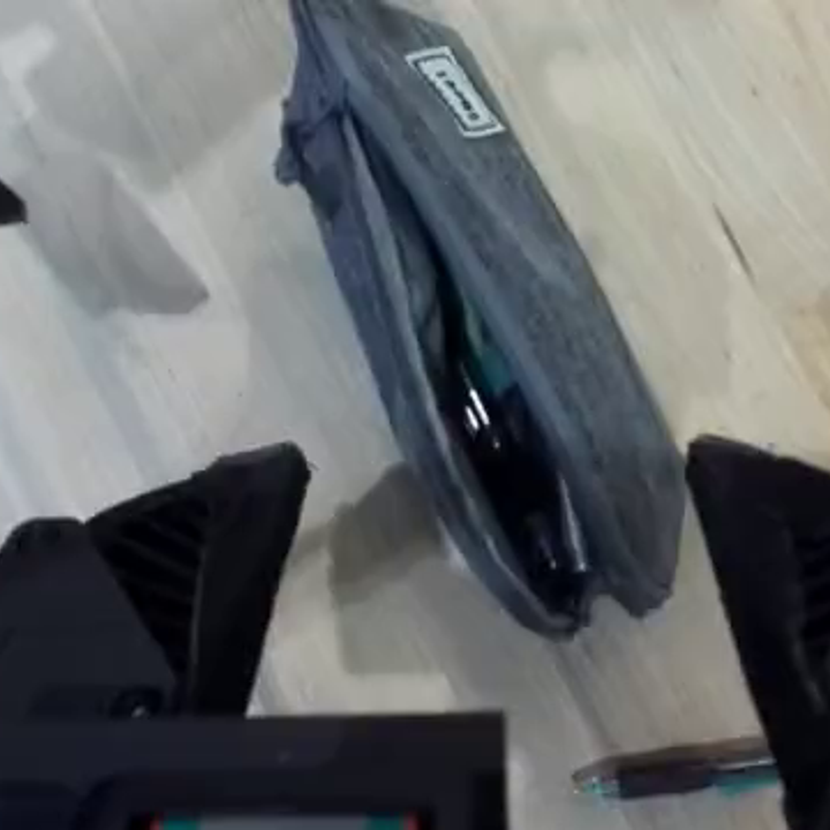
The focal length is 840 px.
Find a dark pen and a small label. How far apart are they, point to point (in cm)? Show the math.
Dark pen: pixel (729, 764), depth ≈ 31.4 cm
Small label: pixel (432, 61), depth ≈ 28.2 cm
Difference across the image ≈ 27.2 cm
Depth difference = 31.4 - 28.2 = 3.2 cm
Total distance = √(difference across the image² + depth difference²) = √(27.2² + 3.2²) = 27.4 cm
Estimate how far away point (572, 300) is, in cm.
27.3
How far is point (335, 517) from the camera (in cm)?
33.3
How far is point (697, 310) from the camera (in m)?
0.325
